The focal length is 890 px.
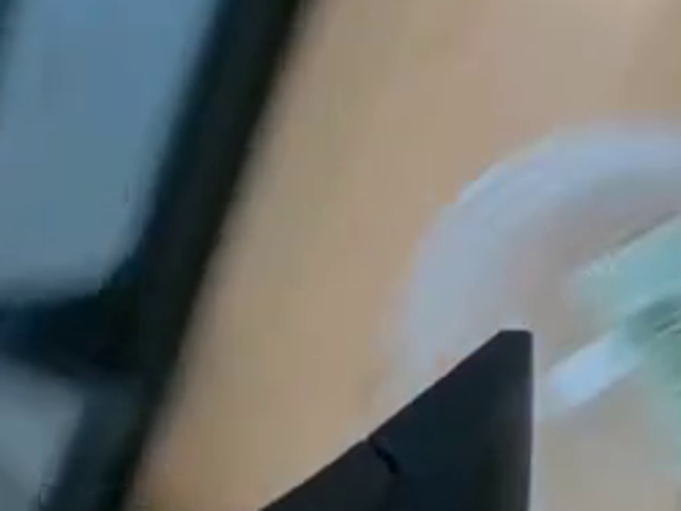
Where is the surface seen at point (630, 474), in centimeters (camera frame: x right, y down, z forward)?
(7.5, 5.7, 22.2)

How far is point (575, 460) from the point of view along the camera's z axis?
23.1cm

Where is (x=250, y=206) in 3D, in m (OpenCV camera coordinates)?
(-0.026, -0.016, 0.289)

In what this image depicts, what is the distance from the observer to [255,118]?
28.1 centimetres

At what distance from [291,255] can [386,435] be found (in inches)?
8.08

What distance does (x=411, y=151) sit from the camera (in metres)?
0.25

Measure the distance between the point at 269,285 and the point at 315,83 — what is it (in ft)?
0.21

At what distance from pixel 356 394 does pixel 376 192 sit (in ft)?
0.20

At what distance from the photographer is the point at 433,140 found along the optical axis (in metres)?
0.25

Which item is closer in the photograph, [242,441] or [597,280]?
[597,280]

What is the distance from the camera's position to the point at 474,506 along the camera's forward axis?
0.07 m

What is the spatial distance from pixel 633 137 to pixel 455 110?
0.05m

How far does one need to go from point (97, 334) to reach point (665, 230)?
0.598ft

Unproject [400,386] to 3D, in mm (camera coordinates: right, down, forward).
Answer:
(18, 38, 261)

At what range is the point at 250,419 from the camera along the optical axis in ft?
0.97

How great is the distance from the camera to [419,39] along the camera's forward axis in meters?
0.25

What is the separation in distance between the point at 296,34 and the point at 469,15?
0.188 ft

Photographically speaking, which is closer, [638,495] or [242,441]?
[638,495]

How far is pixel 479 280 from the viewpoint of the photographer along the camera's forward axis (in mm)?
244

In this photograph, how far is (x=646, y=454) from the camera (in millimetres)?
219
